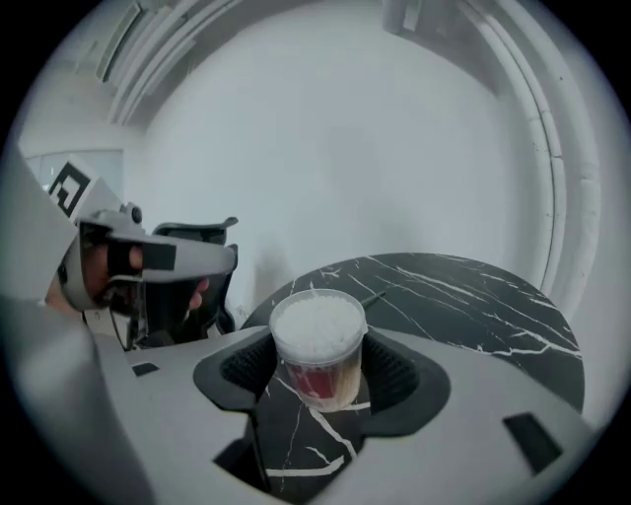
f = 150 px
Along the camera's viewing axis, the spot at pixel column 393, row 283 is 42.3 cm out.
The camera's distance to the spot at pixel column 273, row 294 comes out to 49.3 cm.
From the lens, the spot at pixel column 335, row 233 is about 72.8 cm away.
Along the viewing axis, the spot at pixel column 254, row 244 lies beyond the spot at pixel column 367, row 201 by 22.1 cm.
The range from the camera to the spot at pixel column 304, row 171 is 67.6 cm.
The spot at pixel column 326, row 153 sits 62.5 cm from the camera.
